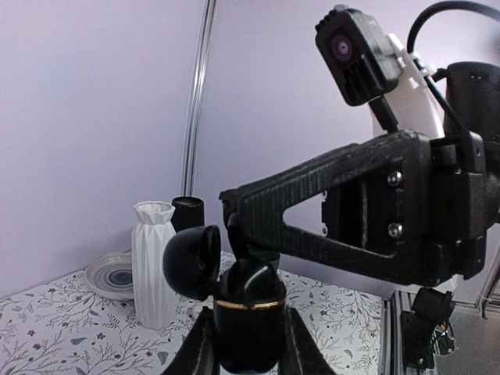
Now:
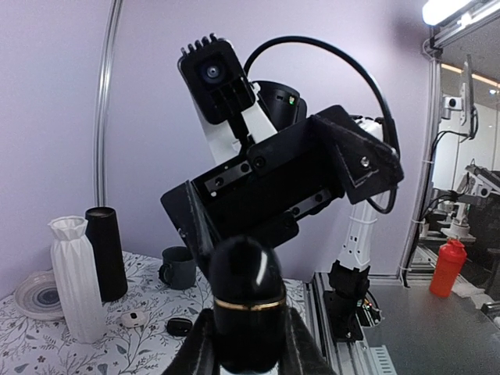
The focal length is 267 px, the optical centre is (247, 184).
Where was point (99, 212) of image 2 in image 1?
[186, 201]
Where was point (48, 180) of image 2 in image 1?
[136, 165]
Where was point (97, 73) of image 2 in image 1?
[191, 69]
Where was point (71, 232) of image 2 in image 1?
[156, 216]
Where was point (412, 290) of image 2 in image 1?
[488, 322]
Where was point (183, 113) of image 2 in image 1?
[280, 112]
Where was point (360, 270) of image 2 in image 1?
[446, 293]
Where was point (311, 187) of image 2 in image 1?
moved
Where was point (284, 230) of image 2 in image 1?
moved
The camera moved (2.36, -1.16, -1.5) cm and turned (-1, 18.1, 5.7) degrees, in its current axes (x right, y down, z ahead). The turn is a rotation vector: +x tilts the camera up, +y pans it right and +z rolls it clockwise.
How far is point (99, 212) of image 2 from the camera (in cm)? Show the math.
Same point in image 1: (186, 201)
Lens distortion: too large to triangulate
Estimated depth: about 52.9 cm
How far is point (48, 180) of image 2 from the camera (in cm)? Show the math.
Same point in image 1: (136, 165)
Lens distortion: too large to triangulate
Estimated depth: about 58.7 cm
